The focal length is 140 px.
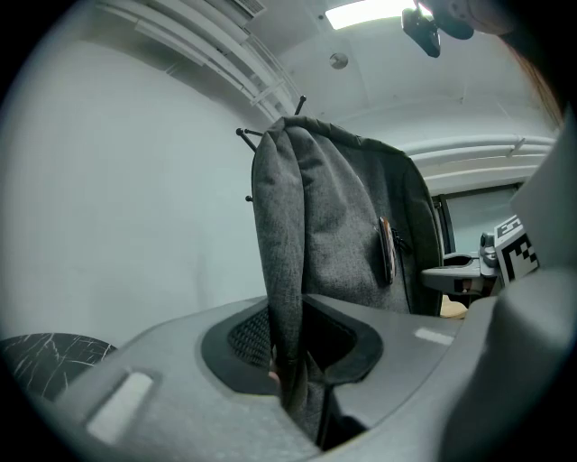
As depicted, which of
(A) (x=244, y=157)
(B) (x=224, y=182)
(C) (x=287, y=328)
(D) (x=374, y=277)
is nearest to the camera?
(C) (x=287, y=328)

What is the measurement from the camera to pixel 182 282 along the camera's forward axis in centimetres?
67.2

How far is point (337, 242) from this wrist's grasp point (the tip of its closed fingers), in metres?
0.059

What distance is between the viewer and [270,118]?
1.318 metres

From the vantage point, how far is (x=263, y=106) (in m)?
1.163

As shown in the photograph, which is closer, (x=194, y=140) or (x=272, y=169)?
(x=272, y=169)

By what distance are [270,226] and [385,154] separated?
22.3cm

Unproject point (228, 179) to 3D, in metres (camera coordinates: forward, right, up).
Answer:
(1.063, -0.512, 0.429)

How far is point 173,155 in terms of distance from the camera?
689 millimetres

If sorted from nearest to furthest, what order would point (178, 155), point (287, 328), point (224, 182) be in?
1. point (287, 328)
2. point (178, 155)
3. point (224, 182)

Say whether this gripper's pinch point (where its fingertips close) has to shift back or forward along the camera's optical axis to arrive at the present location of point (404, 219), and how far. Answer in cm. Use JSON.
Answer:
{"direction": "forward", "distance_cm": 6.3}

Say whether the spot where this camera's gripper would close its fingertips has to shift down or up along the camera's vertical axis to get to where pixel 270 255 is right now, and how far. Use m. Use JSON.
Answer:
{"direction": "up", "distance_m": 0.035}

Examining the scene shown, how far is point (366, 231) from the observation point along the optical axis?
14.0cm

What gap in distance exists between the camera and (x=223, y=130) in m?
1.038

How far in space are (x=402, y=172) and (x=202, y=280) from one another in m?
1.060

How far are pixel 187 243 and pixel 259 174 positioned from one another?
89.4cm

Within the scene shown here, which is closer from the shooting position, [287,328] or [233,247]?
[287,328]

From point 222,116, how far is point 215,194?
0.843 m

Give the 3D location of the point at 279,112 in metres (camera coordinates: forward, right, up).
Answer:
(1.326, -0.106, 1.399)

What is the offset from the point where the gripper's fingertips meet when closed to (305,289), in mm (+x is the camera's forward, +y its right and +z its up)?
(1, 6, 2)

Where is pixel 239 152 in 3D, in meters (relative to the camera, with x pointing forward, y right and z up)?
(1.192, -0.486, 0.764)

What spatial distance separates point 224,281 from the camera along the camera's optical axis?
36.46 inches

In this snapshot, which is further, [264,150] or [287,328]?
[264,150]

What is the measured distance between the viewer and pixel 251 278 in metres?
1.143

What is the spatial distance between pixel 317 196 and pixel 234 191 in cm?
113.9

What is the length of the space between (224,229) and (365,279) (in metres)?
1.037

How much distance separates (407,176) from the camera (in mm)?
167
